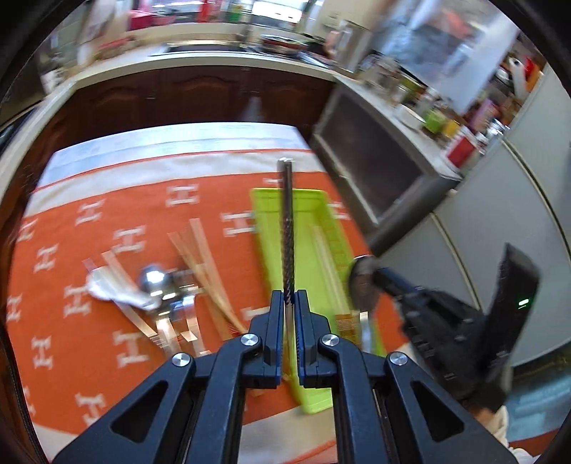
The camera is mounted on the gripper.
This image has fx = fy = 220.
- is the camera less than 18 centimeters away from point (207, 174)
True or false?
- false
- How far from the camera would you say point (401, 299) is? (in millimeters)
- It's about 167 millimeters away.
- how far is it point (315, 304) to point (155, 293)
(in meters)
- Close to 0.211 meters.
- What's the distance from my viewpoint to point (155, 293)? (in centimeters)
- About 22.7 centimeters from the camera.
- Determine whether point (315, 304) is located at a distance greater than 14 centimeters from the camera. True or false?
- true
